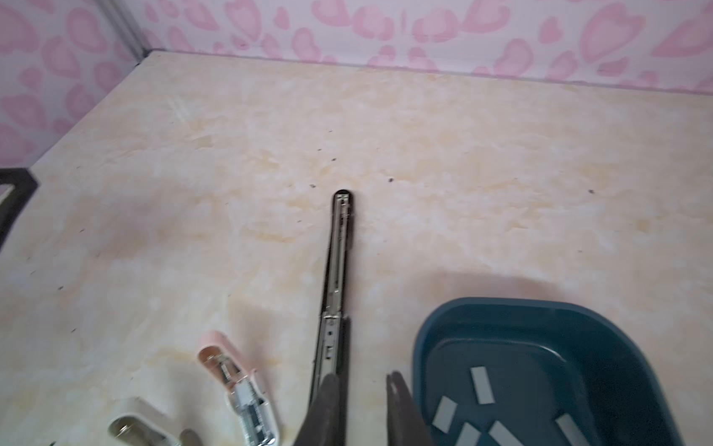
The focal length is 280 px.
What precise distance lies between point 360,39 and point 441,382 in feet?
1.73

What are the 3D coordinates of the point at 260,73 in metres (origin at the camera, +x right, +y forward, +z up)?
(-0.182, 0.542, 0.264)

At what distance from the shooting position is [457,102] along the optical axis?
450mm

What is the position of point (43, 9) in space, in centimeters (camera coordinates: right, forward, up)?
(-55.5, 51.5, 35.5)

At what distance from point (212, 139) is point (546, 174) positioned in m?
0.49

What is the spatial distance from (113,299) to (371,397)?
310 millimetres

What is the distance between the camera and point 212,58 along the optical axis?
0.59 meters

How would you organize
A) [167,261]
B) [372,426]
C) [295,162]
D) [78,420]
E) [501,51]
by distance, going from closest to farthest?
[372,426] < [78,420] < [167,261] < [295,162] < [501,51]

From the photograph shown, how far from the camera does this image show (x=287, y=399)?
0.26 metres

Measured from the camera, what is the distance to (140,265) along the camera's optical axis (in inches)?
13.74

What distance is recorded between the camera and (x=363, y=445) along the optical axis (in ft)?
0.78

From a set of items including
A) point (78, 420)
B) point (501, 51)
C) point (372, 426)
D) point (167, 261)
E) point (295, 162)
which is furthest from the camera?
point (501, 51)

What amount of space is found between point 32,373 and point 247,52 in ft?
1.89

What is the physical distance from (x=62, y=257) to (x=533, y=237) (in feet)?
1.90

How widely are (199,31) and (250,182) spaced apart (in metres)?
0.42

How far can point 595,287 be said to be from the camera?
11.24 inches

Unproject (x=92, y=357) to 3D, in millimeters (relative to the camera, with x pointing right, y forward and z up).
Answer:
(-277, 298, -132)

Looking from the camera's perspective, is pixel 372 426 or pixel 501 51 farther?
pixel 501 51

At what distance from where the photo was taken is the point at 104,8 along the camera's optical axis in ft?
1.92

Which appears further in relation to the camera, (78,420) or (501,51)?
(501,51)

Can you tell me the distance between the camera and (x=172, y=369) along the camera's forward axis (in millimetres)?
284

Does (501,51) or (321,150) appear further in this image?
(501,51)

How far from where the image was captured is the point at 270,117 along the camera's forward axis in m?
0.47
